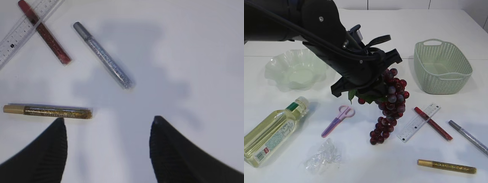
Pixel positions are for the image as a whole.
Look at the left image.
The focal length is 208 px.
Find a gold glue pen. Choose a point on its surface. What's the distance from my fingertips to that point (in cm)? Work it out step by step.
Where the fingertips would meet: at (107, 122), depth ≈ 12.1 cm
Gold glue pen: at (49, 111), depth ≈ 30.0 cm
Forward = object depth − fingertip depth = 30.0 − 12.1 = 17.9 cm
Right of the fingertips ≈ -8.5 cm
Down from the fingertips ≈ 2.1 cm
Total distance = √(forward² + right² + down²) = √(17.9² + (-8.5)² + 2.1²) = 19.9 cm
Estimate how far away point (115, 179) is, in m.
0.288
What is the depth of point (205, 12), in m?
0.312
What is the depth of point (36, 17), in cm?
32.4
